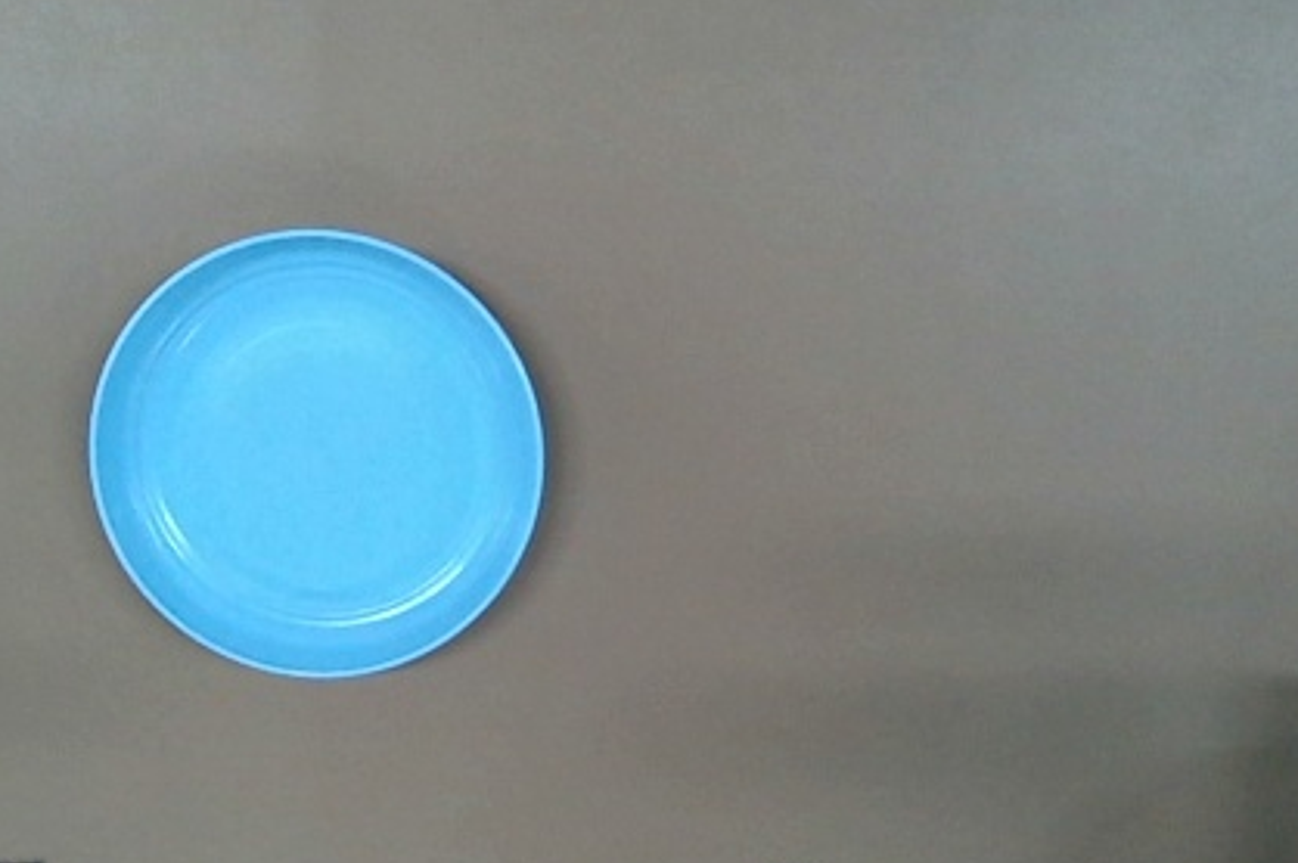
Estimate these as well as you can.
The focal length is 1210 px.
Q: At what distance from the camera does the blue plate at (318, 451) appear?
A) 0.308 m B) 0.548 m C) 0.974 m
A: B
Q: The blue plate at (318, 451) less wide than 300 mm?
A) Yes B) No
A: A
